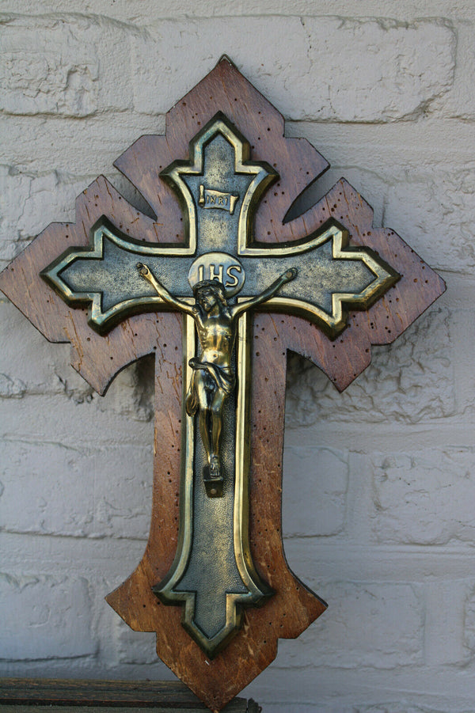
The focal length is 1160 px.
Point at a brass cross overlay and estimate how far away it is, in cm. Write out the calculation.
Location: (248, 276)
Edges: (212, 656), (224, 118)
Apparent size = √((224 − 212)² + (656 − 118)²) = 538 px
Physical size ≈ 33.8 cm
Distance from the camera = focal length × physical size ÷ apparent size = 1160 × 33.8 ÷ 538 = 72.9 cm
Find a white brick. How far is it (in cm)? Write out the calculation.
Location: (304, 65)
Edges: (133, 60), (451, 70)
Apparent size = √((451 − 133)² + (70 − 60)²) = 318 px
Physical size ≈ 21.1 cm
Distance from the camera = focal length × physical size ÷ apparent size = 1160 × 21.1 ÷ 318 = 77.0 cm
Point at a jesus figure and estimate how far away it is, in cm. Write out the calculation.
Location: (213, 353)
Edges: (211, 491), (214, 280)
Apparent size = √((214 − 211)² + (491 − 280)²) = 211 px
Physical size ≈ 13.0 cm
Distance from the camera = focal length × physical size ÷ apparent size = 1160 × 13.0 ÷ 211 = 71.5 cm
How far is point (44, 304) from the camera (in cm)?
73.7
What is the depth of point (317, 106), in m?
0.769
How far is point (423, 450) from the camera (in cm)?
77.2
